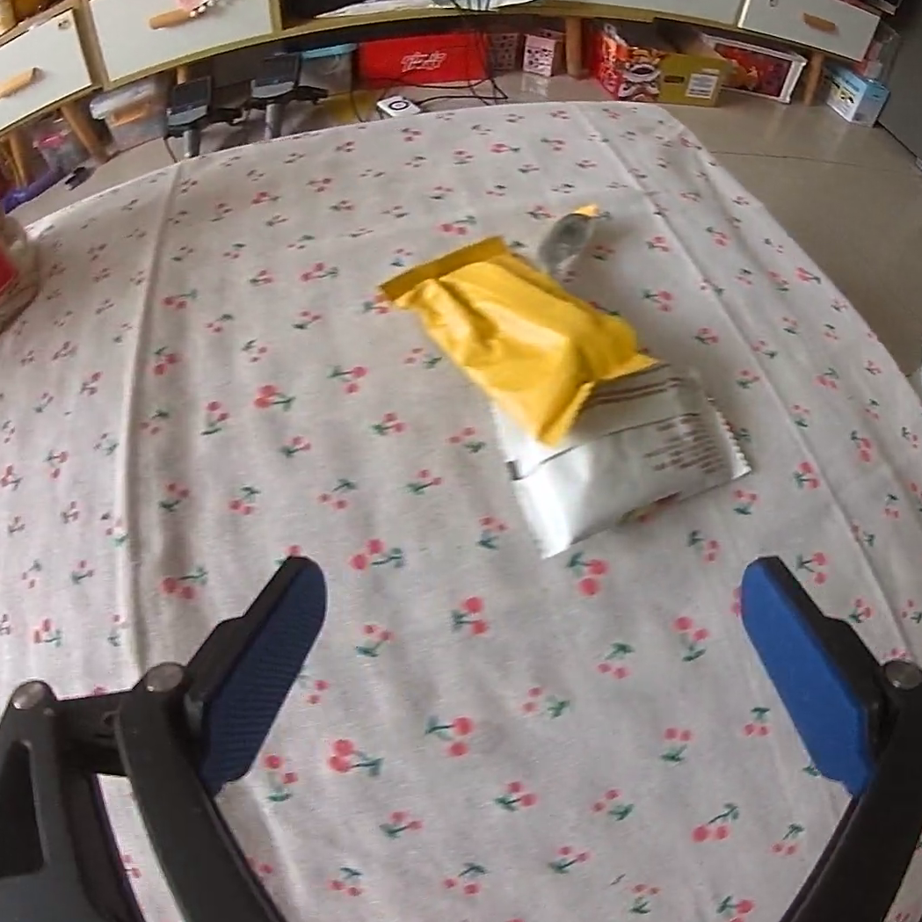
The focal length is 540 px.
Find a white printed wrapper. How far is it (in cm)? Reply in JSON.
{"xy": [649, 440], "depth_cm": 20.2}
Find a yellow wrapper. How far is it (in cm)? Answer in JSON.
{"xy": [532, 345], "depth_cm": 20.4}
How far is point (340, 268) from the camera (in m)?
0.261
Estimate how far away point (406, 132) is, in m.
0.332
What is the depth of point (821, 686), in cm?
7.0
